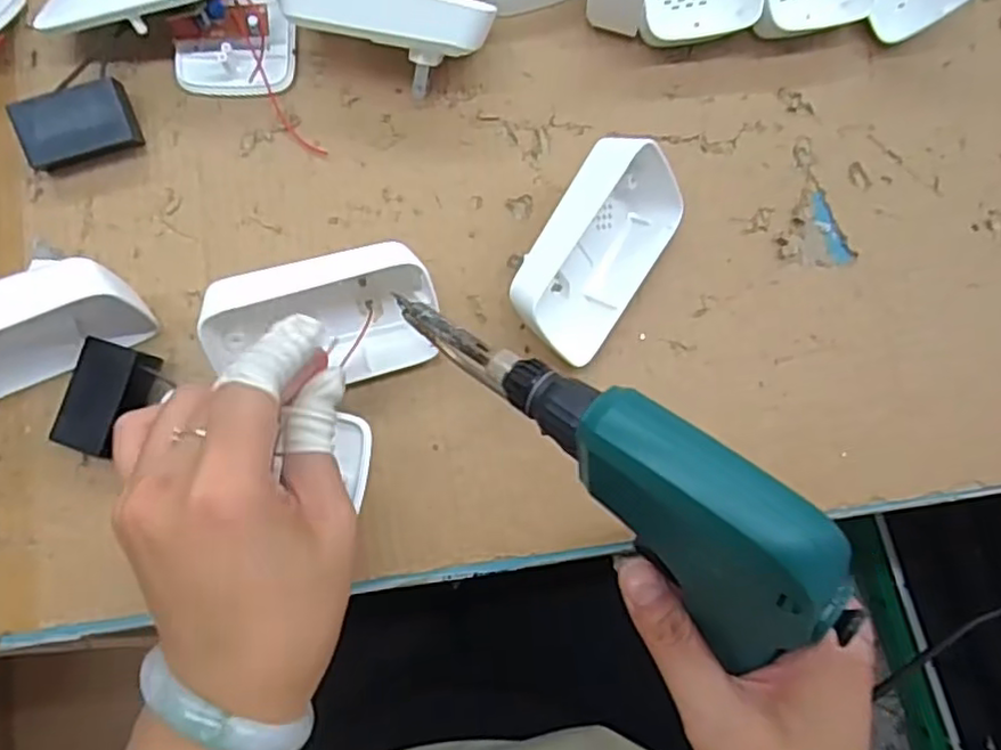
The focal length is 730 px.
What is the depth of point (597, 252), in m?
0.305
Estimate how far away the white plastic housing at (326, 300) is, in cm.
31.5
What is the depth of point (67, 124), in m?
0.331
